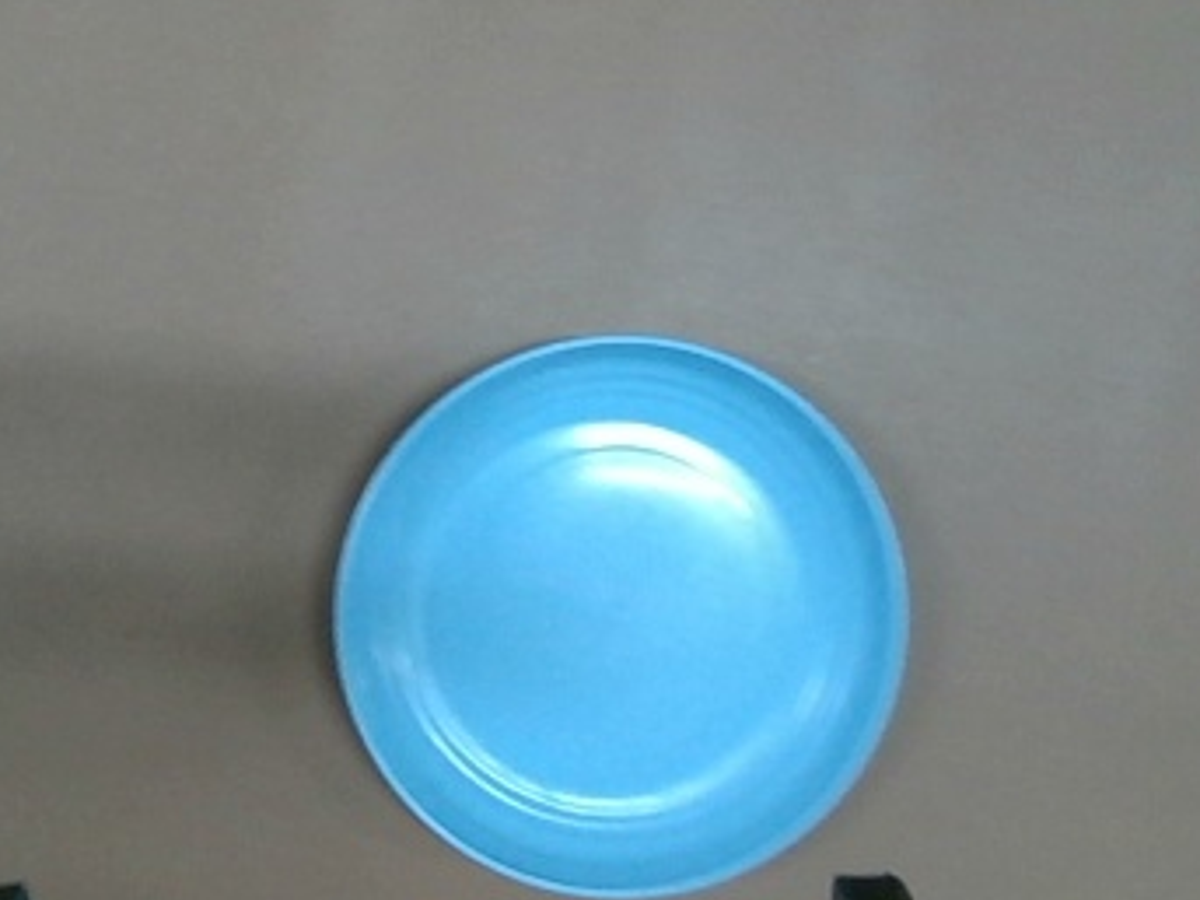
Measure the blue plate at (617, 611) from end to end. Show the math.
Real size ≈ 19.9 cm
Opposite edges: (334, 618), (907, 618)
Apparent size = 907 − 334 = 573 px
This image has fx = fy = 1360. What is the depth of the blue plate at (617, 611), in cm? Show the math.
Depth = focal length × real size / apparent size = 1360 × 19.9 / 573 = 47.2 cm
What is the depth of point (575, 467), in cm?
48.5
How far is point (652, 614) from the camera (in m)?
0.488
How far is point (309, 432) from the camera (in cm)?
48.8
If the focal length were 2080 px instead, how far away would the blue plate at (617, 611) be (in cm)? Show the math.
Depth = focal length × real size / apparent size = 2080 × 19.9 / 573 = 72.2 cm
